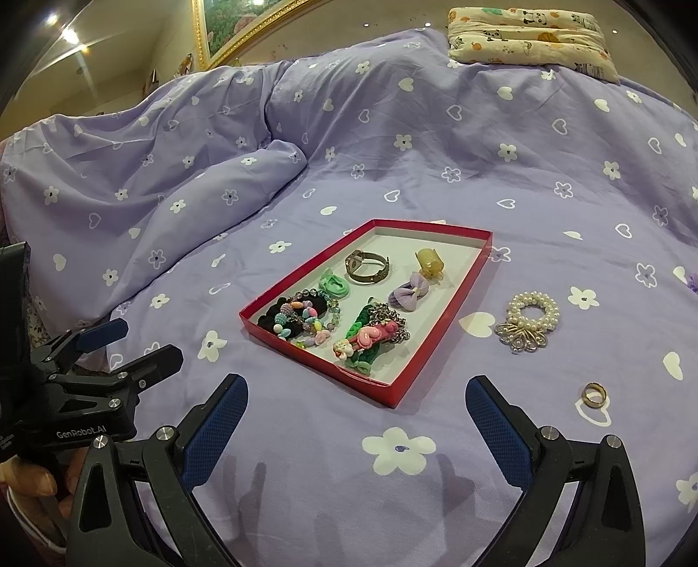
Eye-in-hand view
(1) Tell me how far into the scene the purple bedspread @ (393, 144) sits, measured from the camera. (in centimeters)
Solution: Depth: 55.5 cm.
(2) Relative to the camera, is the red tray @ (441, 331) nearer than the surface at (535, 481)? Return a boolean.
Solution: false
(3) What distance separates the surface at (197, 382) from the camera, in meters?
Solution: Close to 0.249 m.
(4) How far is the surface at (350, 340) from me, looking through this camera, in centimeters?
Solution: It's 23.2 cm away.
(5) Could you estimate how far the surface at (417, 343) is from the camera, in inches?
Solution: 9.5 in from the camera.
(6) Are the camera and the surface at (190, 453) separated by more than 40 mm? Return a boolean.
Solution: true
